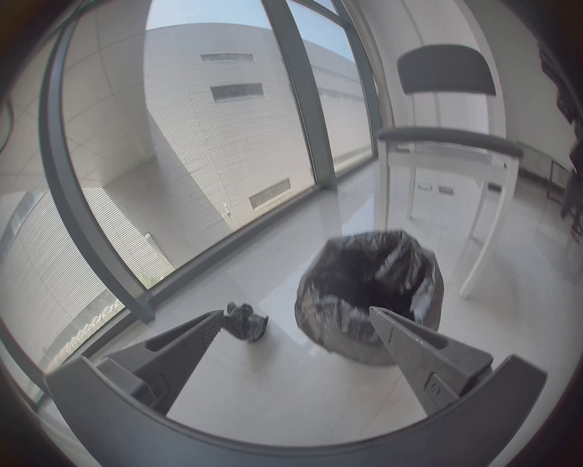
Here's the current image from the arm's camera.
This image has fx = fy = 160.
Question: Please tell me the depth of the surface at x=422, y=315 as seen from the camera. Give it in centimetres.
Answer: 16.4 cm

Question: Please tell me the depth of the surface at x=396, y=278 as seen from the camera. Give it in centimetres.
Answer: 26.4 cm

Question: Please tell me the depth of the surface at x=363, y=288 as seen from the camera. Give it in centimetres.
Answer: 30.0 cm

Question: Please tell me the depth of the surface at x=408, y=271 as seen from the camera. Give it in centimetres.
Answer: 24.0 cm

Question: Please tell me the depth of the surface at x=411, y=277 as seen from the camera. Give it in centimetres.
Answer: 21.9 cm

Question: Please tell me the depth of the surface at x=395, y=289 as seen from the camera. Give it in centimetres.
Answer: 26.2 cm

